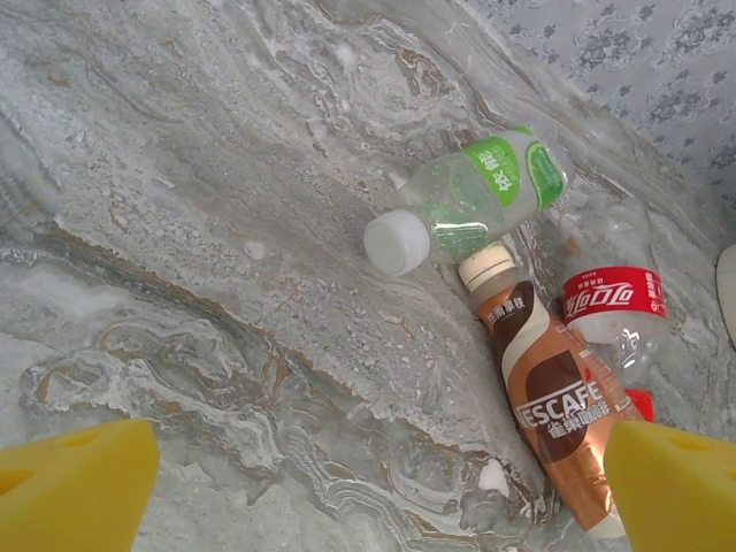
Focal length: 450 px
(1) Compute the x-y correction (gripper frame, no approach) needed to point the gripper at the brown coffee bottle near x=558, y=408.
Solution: To line the gripper up with the brown coffee bottle near x=558, y=408 in its own frame, it should move 9.3cm right and 9.0cm down.
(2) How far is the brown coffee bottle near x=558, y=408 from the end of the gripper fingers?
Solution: The gap from the gripper tips to the brown coffee bottle near x=558, y=408 is around 17.1cm.
